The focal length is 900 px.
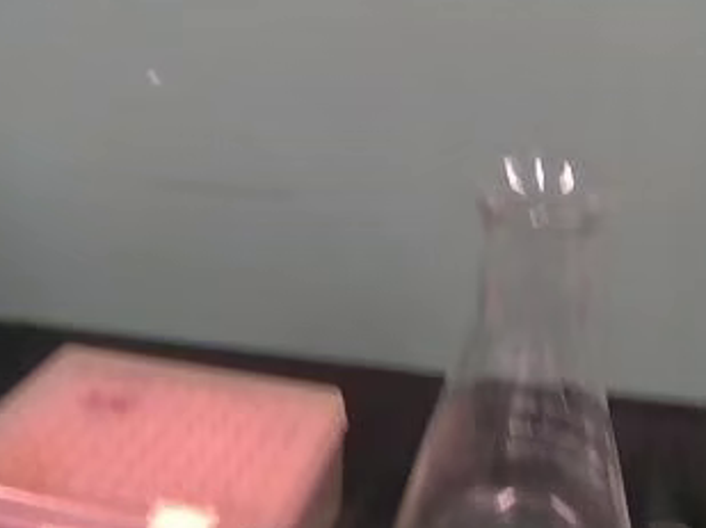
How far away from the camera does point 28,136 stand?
0.733 meters

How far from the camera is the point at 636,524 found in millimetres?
330

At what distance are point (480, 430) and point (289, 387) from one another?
85 millimetres

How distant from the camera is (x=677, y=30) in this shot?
57.1cm

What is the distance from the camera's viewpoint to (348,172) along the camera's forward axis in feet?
2.219

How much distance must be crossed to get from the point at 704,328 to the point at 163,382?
46.8cm

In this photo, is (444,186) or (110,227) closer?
(444,186)

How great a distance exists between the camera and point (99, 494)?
11.10 inches

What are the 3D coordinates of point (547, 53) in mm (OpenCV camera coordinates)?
(132, -142, 599)

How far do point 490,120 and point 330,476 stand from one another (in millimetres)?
377

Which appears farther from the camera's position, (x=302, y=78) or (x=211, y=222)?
(x=211, y=222)

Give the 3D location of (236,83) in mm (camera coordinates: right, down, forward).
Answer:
(-85, -133, 668)

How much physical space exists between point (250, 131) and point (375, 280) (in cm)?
15.0

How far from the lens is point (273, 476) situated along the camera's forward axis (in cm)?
28.8

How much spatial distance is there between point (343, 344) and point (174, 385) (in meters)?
0.422

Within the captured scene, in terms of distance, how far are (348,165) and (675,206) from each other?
9.41 inches

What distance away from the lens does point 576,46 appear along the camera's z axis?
23.31 inches

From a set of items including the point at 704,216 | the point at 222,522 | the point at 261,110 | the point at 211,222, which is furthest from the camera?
the point at 211,222

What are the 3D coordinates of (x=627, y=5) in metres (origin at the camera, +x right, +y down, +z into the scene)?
(0.179, -0.168, 0.572)

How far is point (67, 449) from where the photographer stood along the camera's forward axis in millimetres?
302

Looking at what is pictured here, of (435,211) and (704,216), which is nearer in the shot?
(704,216)

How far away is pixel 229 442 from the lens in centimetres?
30.4

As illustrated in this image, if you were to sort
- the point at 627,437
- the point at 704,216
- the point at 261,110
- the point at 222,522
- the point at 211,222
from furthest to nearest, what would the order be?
the point at 211,222
the point at 261,110
the point at 704,216
the point at 627,437
the point at 222,522
